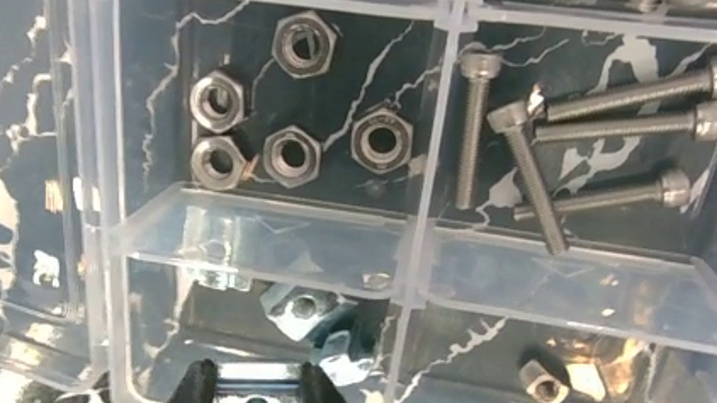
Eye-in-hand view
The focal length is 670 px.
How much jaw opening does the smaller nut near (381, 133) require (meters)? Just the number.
0.013

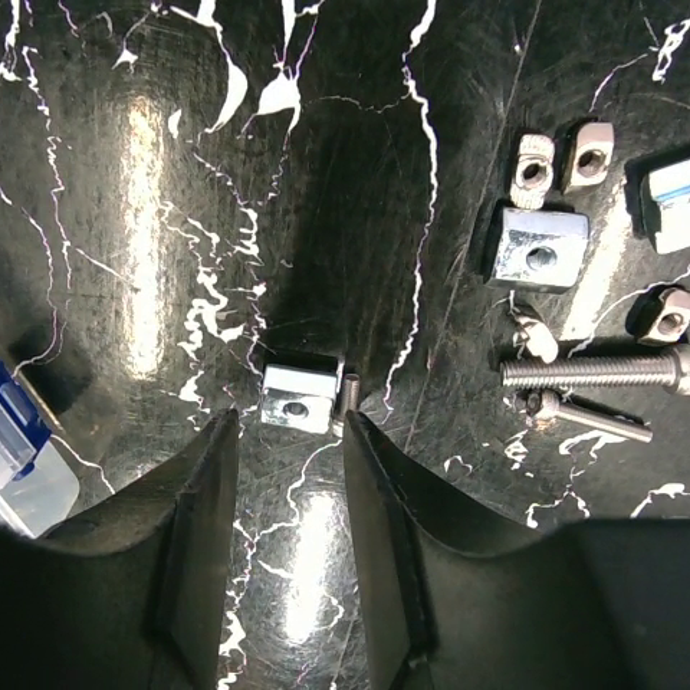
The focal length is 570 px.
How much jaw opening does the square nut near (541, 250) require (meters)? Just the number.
0.019

